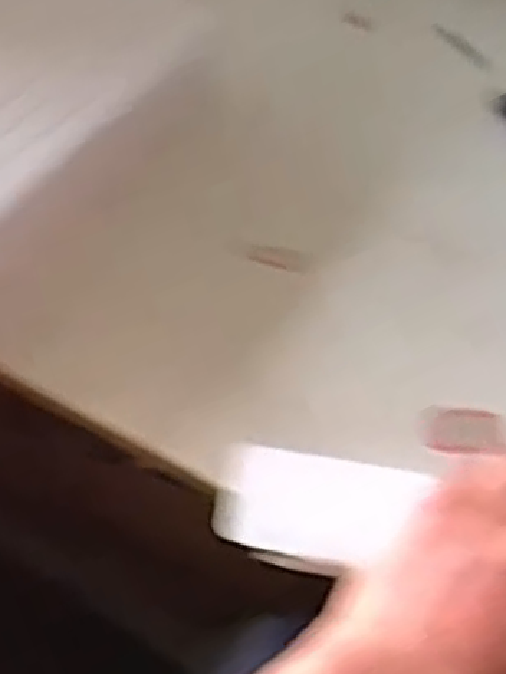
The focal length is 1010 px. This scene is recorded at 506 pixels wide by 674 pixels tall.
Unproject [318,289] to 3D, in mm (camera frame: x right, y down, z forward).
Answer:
(34, -25, 531)

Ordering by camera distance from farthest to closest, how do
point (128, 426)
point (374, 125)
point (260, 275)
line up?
point (374, 125) > point (260, 275) > point (128, 426)

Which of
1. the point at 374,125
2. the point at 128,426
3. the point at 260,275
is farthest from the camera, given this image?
the point at 374,125

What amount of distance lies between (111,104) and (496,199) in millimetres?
220

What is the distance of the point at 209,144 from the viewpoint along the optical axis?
575 millimetres

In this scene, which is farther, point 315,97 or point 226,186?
point 315,97

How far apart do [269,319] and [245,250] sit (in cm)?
4.3

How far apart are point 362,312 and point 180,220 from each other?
0.109m

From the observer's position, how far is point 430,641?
14.06 inches

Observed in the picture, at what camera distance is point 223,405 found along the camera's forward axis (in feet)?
1.591

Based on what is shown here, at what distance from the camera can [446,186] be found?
57.2 centimetres

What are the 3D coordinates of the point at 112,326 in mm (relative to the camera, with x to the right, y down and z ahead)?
(-71, -5, 507)

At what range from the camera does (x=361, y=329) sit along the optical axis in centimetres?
52.7

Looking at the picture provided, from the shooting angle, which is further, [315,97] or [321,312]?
[315,97]

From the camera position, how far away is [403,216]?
569mm

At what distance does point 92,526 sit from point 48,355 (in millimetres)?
418

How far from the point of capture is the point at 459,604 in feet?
1.192

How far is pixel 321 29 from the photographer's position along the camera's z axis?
0.655 m

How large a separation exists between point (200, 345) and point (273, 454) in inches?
3.53

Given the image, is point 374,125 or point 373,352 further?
point 374,125

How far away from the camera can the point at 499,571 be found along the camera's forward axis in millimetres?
368

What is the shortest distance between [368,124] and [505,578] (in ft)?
1.040

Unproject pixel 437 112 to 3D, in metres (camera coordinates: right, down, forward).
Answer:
(0.107, -0.130, 0.597)
